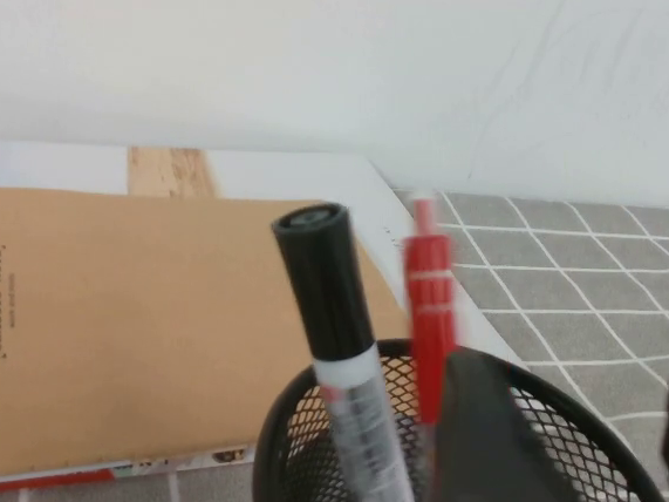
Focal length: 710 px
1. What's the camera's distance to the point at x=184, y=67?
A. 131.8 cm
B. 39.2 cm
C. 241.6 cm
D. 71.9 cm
B.
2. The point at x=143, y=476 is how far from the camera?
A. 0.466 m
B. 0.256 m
B.
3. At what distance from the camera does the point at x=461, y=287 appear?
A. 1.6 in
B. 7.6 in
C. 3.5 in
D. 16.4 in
D.
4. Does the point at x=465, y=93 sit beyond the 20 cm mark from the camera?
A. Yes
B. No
A.
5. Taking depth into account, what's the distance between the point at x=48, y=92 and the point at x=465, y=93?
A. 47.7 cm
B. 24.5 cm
B.
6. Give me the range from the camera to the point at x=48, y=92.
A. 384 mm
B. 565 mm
A.
